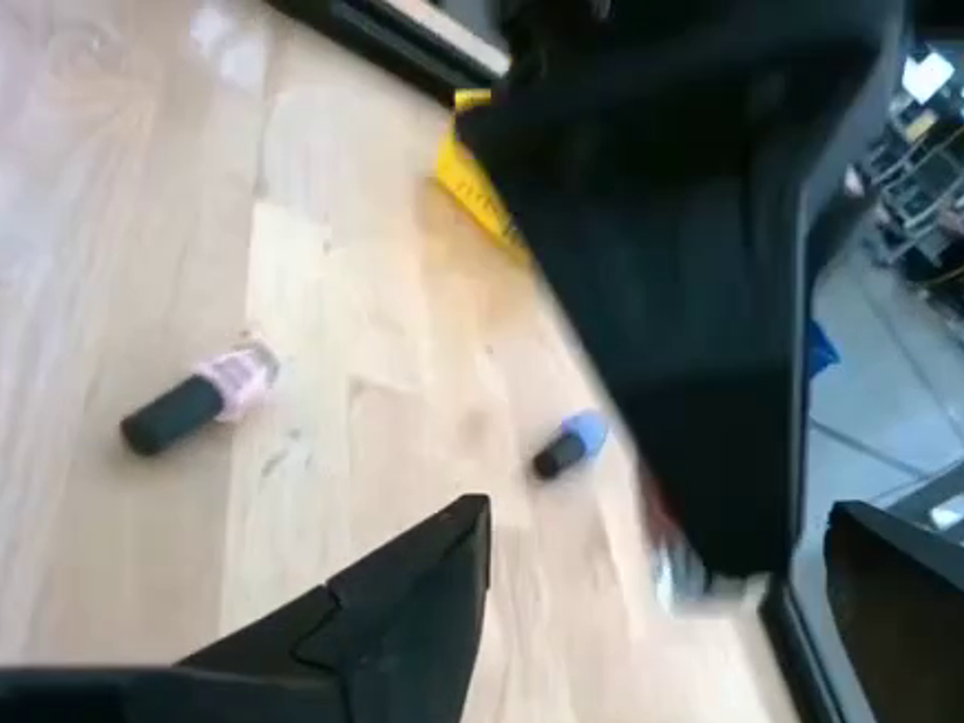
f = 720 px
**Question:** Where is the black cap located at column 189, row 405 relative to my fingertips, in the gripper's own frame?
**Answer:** left 14.4 centimeters, down 2.9 centimeters, forward 12.9 centimeters

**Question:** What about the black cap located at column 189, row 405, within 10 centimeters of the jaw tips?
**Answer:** no

